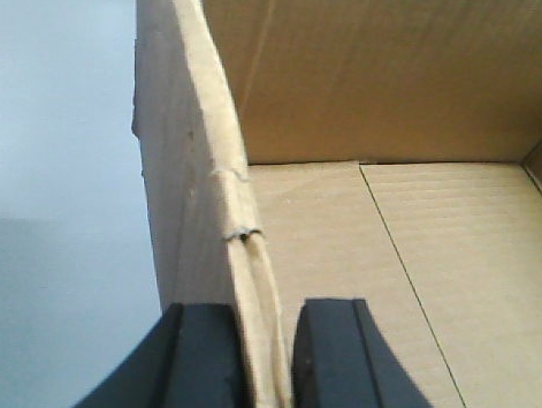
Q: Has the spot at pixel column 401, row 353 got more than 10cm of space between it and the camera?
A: Yes
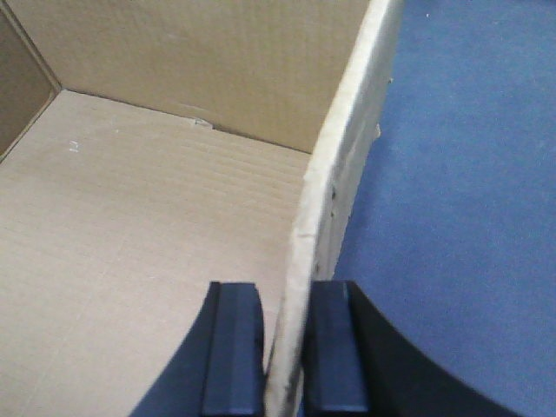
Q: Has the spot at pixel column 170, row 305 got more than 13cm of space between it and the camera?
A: Yes
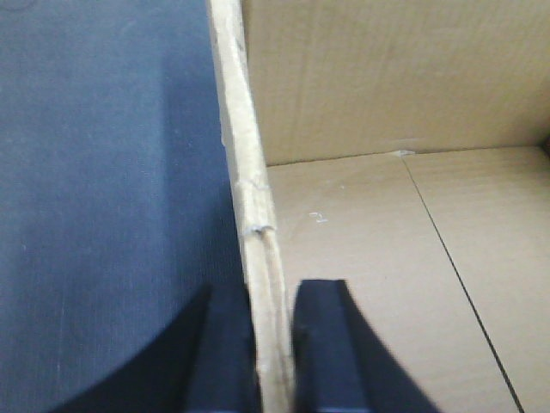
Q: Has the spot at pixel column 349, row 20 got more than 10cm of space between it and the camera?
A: Yes
